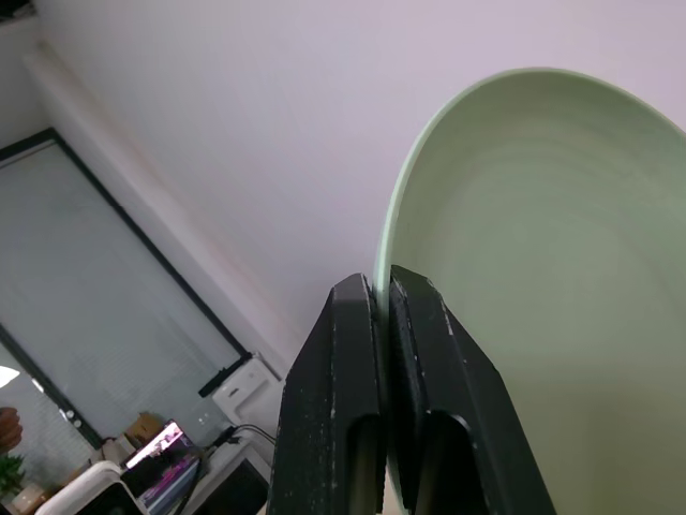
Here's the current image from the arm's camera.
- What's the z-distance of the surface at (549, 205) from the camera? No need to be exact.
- 6 in.
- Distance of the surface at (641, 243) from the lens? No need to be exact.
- 6 in.
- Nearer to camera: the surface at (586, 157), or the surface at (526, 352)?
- The surface at (526, 352).
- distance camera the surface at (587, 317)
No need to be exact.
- 6 in.
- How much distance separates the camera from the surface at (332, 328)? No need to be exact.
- 3 in.
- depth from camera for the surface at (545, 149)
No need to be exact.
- 6 in.
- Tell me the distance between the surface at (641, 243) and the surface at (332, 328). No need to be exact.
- 6 in.
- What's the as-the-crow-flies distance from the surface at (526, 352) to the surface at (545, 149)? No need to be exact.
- 3 in.
